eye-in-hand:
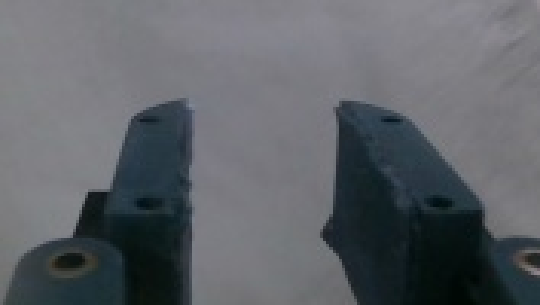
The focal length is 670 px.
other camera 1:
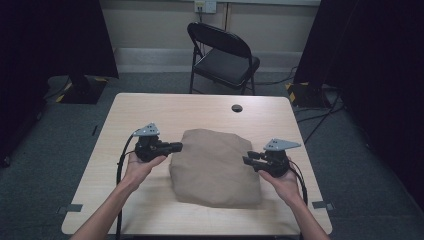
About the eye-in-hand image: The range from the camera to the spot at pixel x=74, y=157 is 23 centimetres.
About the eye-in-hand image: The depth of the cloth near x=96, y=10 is 28 centimetres.
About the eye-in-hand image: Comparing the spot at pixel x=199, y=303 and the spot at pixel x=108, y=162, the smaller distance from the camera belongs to the spot at pixel x=199, y=303.
